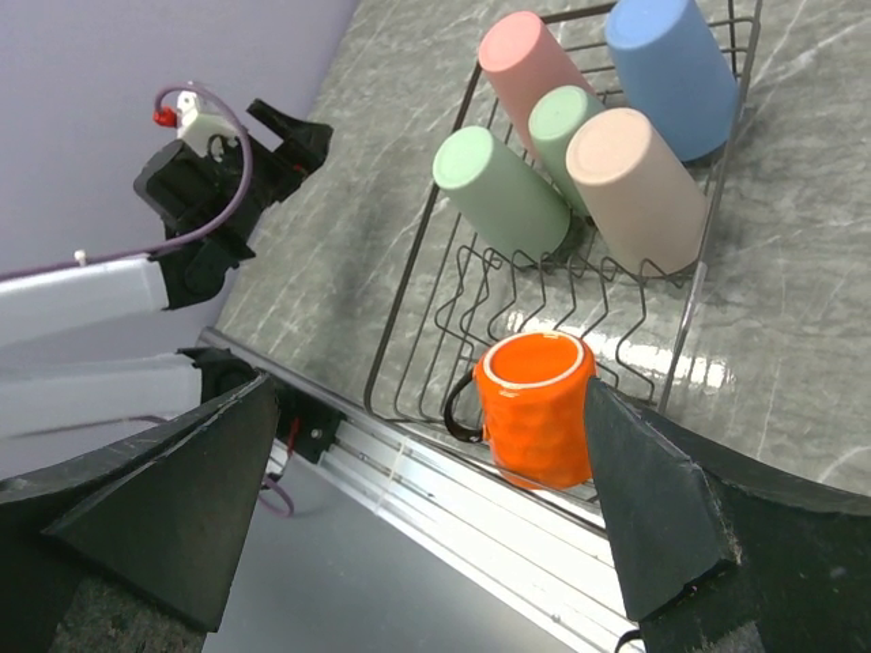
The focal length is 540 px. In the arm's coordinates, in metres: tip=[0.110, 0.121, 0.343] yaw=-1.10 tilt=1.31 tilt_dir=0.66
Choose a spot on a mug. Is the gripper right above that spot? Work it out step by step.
Mug: pixel (531, 377)
Going straight down, the gripper lands at: (706, 480)
Offset right in the image: about -0.072 m
Offset up in the image: about 0.063 m
Image right, in the arm's axes = (cos(yaw), sin(yaw)) = (cos(-1.10), sin(-1.10)) = (0.454, -0.891)
Image up, in the arm's axes = (-sin(yaw), cos(yaw)) = (0.891, 0.454)
Move = offset right * image right + offset up * image up = -0.072 * (0.454, -0.891) + 0.063 * (0.891, 0.454) = (0.023, 0.093) m
Goal = tip + move = (0.110, 0.121) + (0.023, 0.093) = (0.133, 0.214) m
Distance to move = sqrt(0.023^2 + 0.093^2) = 0.096 m
Lined up (within 0.02 m)? 0.096 >= 0.02, so no
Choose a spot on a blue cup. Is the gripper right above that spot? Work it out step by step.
Blue cup: pixel (672, 67)
Going straight down, the gripper lands at: (706, 480)
Offset right in the image: about 0.050 m, ignoring height (the point only appears left of the landing spot because of the viewpoint)
Offset up in the image: about 0.279 m
Image right, in the arm's axes = (cos(yaw), sin(yaw)) = (cos(-1.10), sin(-1.10)) = (0.454, -0.891)
Image up, in the arm's axes = (-sin(yaw), cos(yaw)) = (0.891, 0.454)
Move = offset right * image right + offset up * image up = 0.050 * (0.454, -0.891) + 0.279 * (0.891, 0.454) = (0.271, 0.082) m
Goal = tip + move = (0.110, 0.121) + (0.271, 0.082) = (0.381, 0.203) m
Distance to move = sqrt(0.271^2 + 0.082^2) = 0.283 m
Lined up (within 0.02 m)? 0.283 >= 0.02, so no
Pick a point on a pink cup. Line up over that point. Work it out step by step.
Pink cup: pixel (524, 64)
Going straight down, the gripper lands at: (706, 480)
Offset right in the image: about -0.057 m
Offset up in the image: about 0.330 m
Image right, in the arm's axes = (cos(yaw), sin(yaw)) = (cos(-1.10), sin(-1.10)) = (0.454, -0.891)
Image up, in the arm's axes = (-sin(yaw), cos(yaw)) = (0.891, 0.454)
Move = offset right * image right + offset up * image up = -0.057 * (0.454, -0.891) + 0.330 * (0.891, 0.454) = (0.268, 0.201) m
Goal = tip + move = (0.110, 0.121) + (0.268, 0.201) = (0.378, 0.322) m
Distance to move = sqrt(0.268^2 + 0.201^2) = 0.335 m
Lined up to begin with (within 0.02 m)? 0.335 >= 0.02, so no
